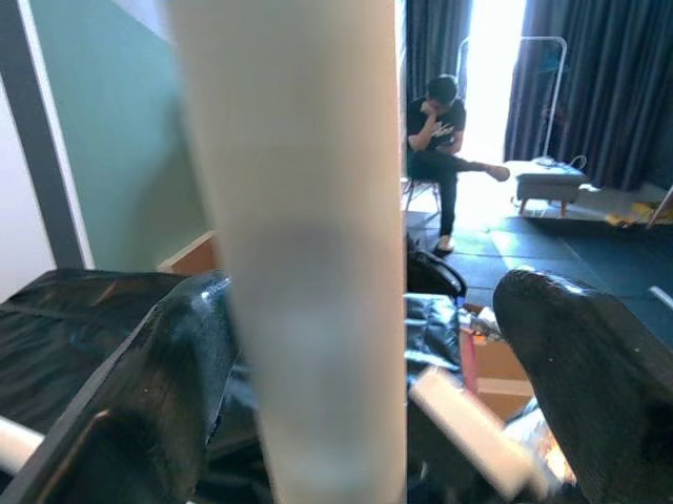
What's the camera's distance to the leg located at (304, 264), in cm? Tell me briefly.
Along the camera's viewing axis, the leg located at (304, 264) is 6.9 centimetres out.
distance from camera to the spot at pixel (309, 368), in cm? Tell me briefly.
From the lens, the spot at pixel (309, 368) is about 7.9 centimetres away.
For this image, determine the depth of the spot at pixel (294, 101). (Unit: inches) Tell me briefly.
The spot at pixel (294, 101) lies at roughly 2.4 inches from the camera.
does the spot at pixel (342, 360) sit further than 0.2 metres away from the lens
nope
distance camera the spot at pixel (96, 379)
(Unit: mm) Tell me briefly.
The spot at pixel (96, 379) appears at a camera distance of 63 millimetres.
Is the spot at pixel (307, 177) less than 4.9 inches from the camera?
yep
